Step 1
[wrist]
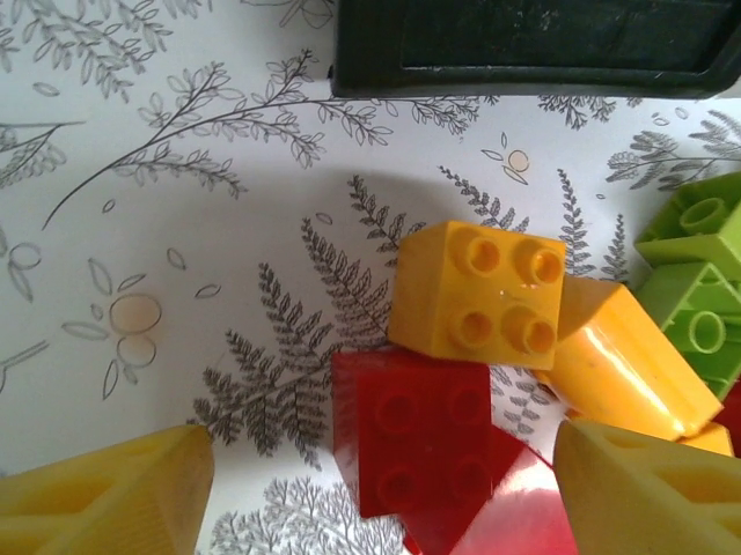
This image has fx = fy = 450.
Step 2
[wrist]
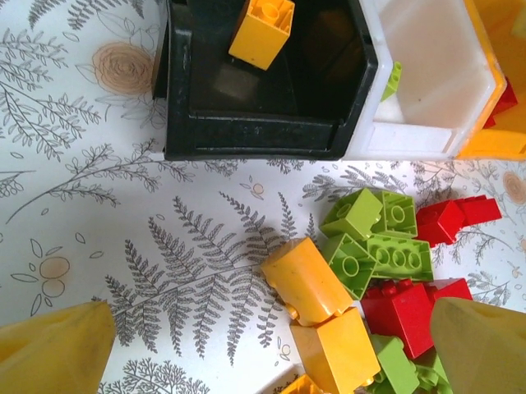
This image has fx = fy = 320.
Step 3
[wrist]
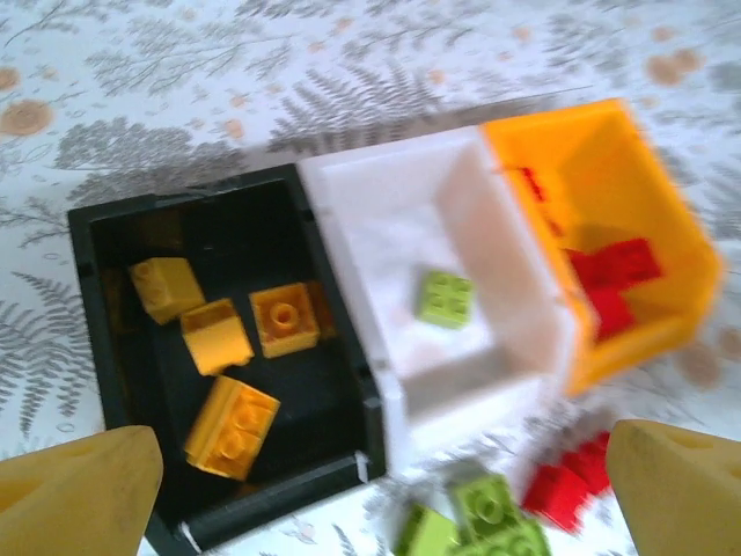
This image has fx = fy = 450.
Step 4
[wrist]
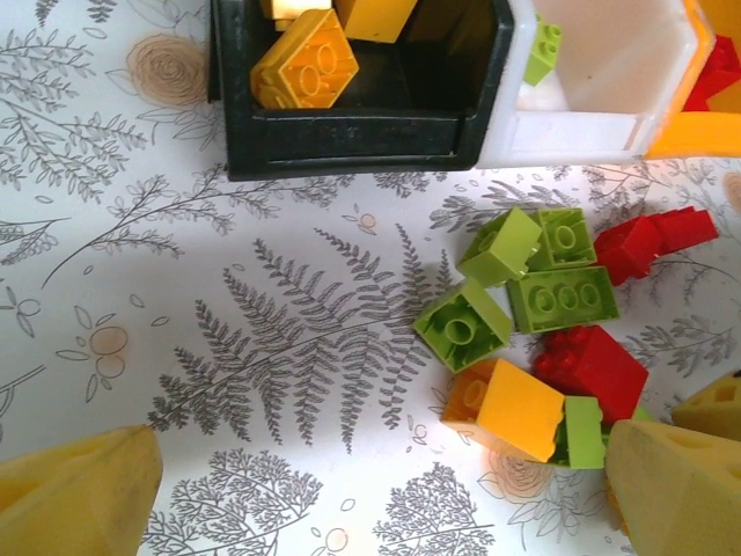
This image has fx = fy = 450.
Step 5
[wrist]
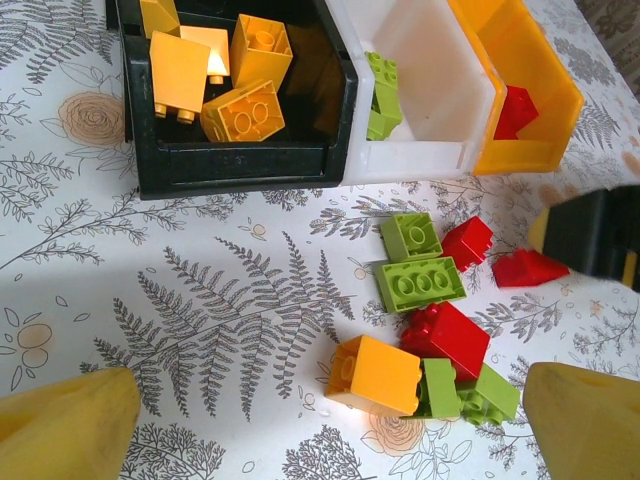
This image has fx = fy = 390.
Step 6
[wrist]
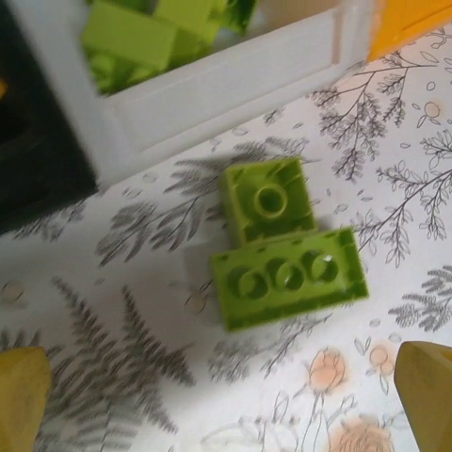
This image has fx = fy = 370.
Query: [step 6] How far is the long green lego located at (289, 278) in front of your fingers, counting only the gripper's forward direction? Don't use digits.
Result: Six centimetres.
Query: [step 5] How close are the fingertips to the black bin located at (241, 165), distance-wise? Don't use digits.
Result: Fifteen centimetres.
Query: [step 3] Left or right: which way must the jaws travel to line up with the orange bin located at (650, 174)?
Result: Right.
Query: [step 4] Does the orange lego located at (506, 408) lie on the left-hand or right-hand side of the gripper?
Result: Right.
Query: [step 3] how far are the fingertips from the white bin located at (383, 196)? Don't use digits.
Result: Twenty-four centimetres.
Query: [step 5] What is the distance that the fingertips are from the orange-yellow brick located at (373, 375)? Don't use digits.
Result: Twelve centimetres.
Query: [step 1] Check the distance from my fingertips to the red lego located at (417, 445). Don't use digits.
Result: One centimetre.
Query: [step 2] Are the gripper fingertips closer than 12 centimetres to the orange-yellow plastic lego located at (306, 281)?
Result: Yes.
